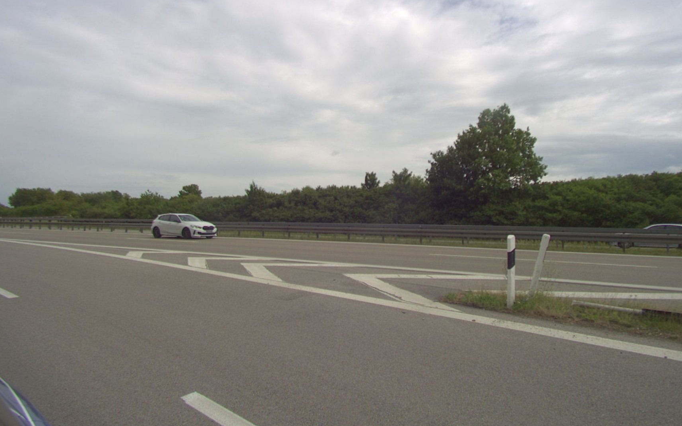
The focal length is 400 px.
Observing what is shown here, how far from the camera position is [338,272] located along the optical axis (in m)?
9.64

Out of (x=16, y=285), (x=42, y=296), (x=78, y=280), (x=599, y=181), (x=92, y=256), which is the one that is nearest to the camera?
(x=42, y=296)

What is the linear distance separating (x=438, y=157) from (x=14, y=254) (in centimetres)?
3407

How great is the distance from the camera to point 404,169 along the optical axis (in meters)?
44.2

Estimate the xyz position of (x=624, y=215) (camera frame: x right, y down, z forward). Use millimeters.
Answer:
(21112, 188, 29917)

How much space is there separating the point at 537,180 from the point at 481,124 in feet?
23.9

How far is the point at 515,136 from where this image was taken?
122 feet

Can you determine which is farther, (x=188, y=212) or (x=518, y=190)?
(x=188, y=212)

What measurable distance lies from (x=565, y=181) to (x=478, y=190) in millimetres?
7767

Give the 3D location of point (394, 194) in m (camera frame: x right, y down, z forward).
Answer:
(5.69, -1.87, 42.37)

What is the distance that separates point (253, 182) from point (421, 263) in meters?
42.3

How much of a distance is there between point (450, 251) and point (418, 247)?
230cm

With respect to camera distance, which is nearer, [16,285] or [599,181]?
[16,285]

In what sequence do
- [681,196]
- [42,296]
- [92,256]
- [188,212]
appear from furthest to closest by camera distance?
[188,212] > [681,196] > [92,256] > [42,296]

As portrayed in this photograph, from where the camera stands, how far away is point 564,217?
3225cm

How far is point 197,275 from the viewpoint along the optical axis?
9.32 m

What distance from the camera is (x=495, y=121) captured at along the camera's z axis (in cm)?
3809

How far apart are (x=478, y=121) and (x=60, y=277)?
121ft

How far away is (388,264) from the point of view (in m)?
11.0

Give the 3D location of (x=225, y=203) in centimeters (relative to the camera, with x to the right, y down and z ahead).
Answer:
(-1550, -126, 5317)

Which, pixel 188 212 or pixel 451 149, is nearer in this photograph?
pixel 451 149

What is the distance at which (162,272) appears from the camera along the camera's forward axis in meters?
9.87

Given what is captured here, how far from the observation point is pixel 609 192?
104 ft
